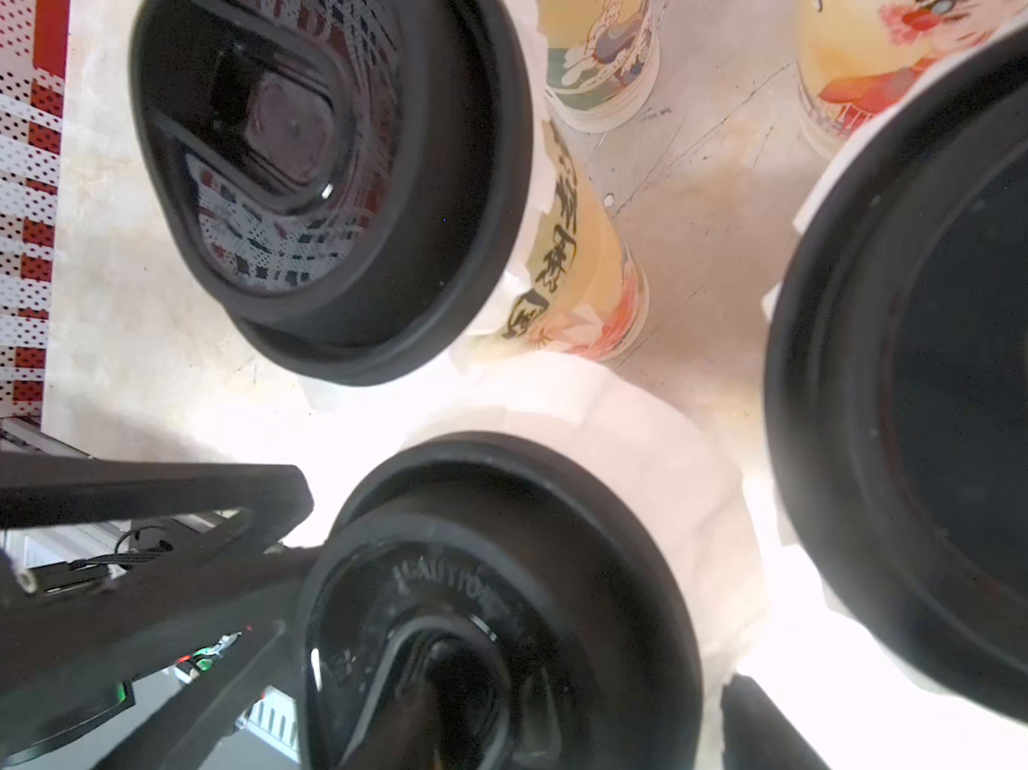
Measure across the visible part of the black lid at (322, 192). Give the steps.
Real span ≈ 7.6 cm
Edge pixels: (156, 192), (525, 192)
Span in the image = 525 − 156 = 369 px
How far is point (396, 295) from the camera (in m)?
0.10
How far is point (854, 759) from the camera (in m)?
0.24
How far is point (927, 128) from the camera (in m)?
0.07
